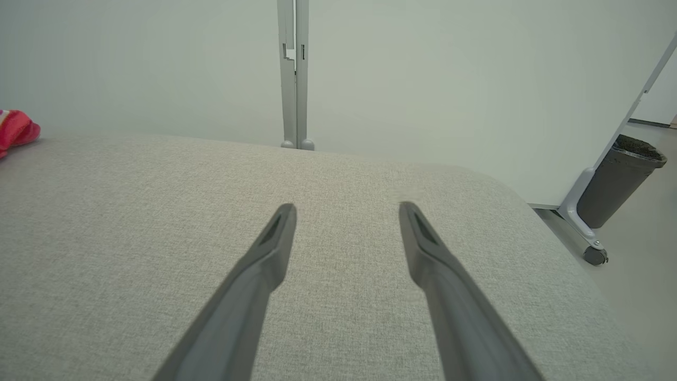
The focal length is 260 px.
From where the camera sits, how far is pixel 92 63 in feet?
2.223

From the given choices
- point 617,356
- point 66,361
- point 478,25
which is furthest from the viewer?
point 478,25

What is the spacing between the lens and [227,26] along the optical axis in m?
0.622

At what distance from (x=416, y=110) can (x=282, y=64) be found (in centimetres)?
37.6

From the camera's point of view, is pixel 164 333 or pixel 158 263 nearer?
pixel 164 333

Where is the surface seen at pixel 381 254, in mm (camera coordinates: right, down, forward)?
(42, 65, 260)

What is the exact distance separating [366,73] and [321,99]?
0.451 feet

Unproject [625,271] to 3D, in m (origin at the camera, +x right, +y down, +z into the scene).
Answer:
(0.895, 0.257, 0.773)

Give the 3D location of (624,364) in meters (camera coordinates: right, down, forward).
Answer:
(0.229, 0.141, 0.193)

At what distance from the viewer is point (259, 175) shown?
357 mm

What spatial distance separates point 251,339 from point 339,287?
0.553ft

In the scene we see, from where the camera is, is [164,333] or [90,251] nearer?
[164,333]

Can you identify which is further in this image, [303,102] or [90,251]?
[303,102]

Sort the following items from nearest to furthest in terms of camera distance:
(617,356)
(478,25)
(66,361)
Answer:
(66,361) < (617,356) < (478,25)

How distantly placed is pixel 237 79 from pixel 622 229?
1433 mm

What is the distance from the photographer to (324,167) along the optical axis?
0.404 m

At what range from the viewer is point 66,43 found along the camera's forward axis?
651 mm

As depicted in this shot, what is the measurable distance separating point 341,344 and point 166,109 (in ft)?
2.677

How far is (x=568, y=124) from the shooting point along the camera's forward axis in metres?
0.719

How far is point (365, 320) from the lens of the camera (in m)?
0.204

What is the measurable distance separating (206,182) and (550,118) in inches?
34.21

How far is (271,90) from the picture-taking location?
2.300 feet

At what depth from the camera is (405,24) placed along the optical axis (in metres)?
0.612
